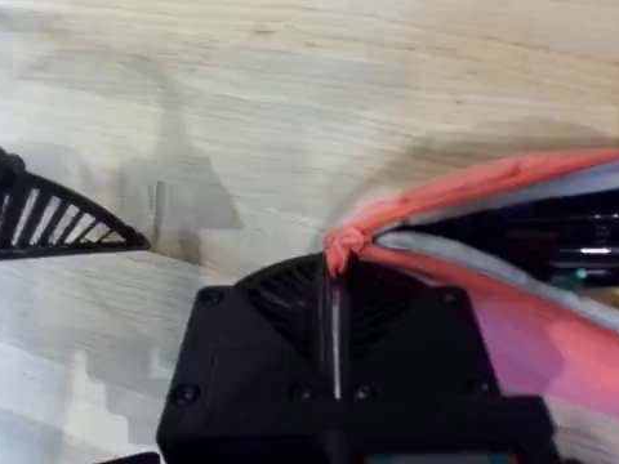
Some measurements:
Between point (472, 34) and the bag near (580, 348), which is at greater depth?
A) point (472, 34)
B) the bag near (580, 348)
A
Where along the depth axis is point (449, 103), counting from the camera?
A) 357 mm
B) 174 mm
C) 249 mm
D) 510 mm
C
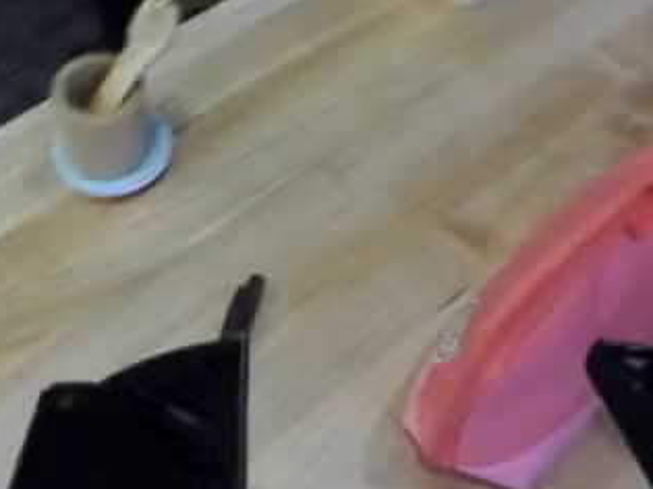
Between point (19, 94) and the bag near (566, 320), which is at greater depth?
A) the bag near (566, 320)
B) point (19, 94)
B
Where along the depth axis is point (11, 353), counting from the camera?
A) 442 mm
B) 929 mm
A
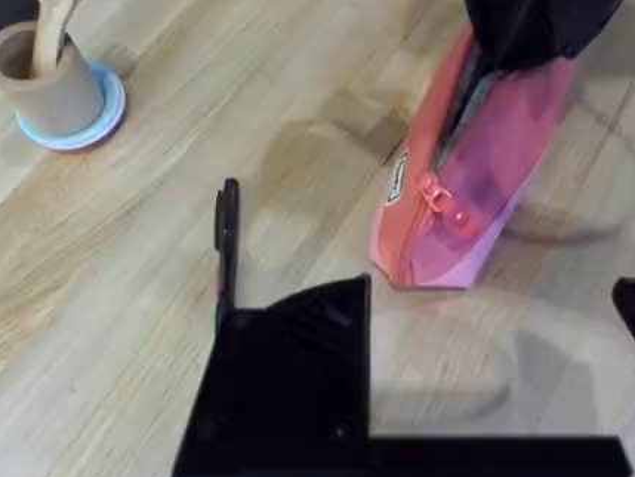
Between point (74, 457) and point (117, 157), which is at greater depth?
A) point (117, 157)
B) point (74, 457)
A
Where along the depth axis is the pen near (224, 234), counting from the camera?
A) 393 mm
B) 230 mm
A
